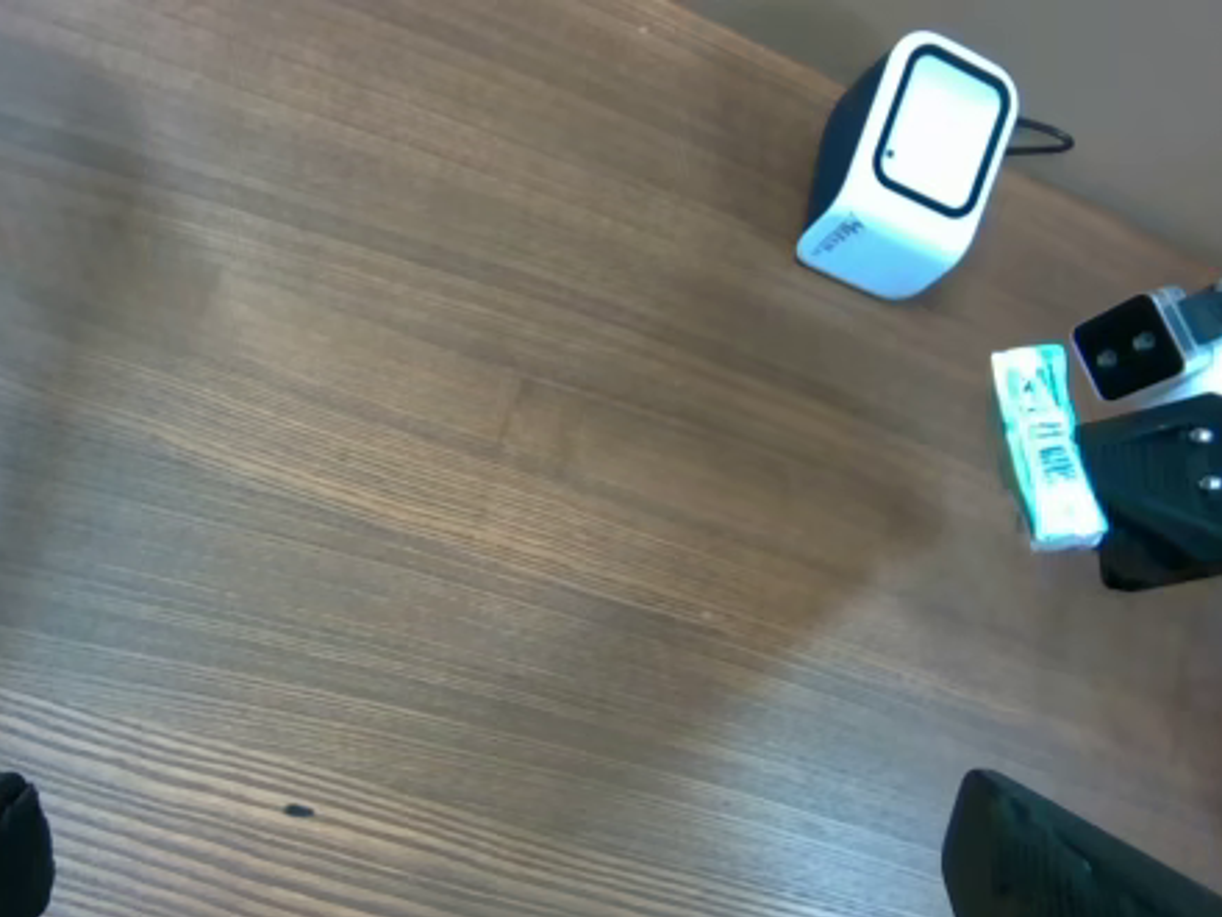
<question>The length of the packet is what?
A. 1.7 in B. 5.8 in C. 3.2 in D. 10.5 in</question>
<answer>C.</answer>
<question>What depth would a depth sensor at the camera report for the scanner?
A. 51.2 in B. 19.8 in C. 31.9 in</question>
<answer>B.</answer>
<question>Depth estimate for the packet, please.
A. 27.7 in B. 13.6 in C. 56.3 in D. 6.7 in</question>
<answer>B.</answer>
